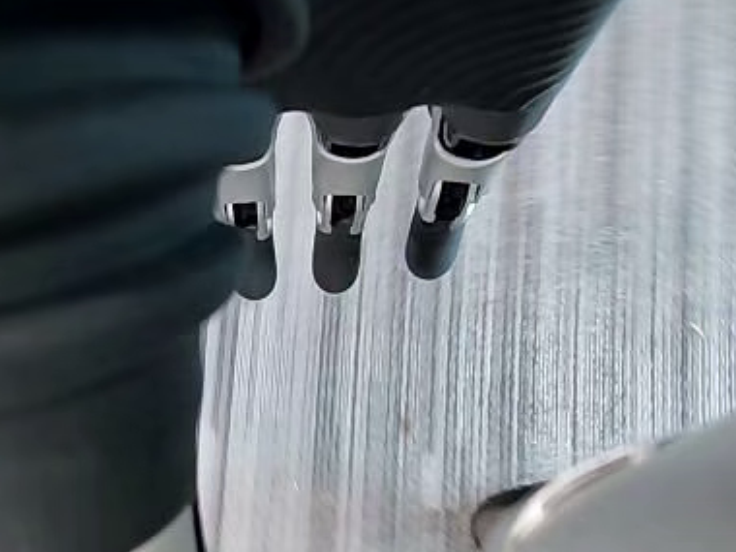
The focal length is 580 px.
I'd like the distance from the camera to pixel <682, 49>. Report lengths in mm. Number only.
=> 594
Find the real distance, not the image one, between pixel <682, 49> and pixel <310, 496>. Report lengths in mm. Number only.
=> 544
Of the two, pixel <390, 281> and pixel <212, 308>, which one is farther back?
=> pixel <390, 281>
How far into the scene is pixel <310, 496>, counting from the camera? Report lengths in mm. Number only.
=> 577
